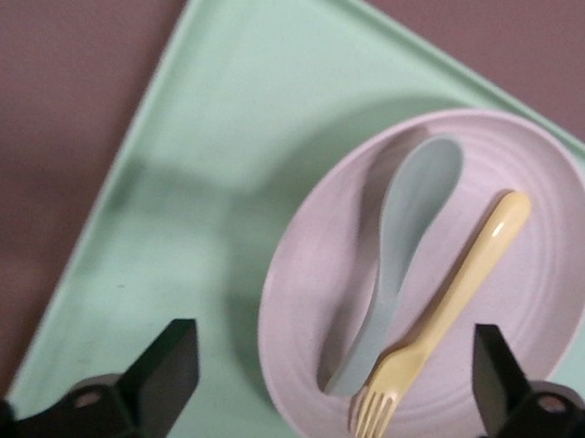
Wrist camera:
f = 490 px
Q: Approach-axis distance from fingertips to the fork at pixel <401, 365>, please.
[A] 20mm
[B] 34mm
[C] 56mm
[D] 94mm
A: D
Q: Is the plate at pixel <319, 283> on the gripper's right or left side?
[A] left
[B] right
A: A
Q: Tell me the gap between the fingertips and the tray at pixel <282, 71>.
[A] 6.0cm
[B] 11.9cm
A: B
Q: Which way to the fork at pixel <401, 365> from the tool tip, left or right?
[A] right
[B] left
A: A
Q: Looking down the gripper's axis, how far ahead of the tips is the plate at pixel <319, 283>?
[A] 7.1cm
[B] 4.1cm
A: A
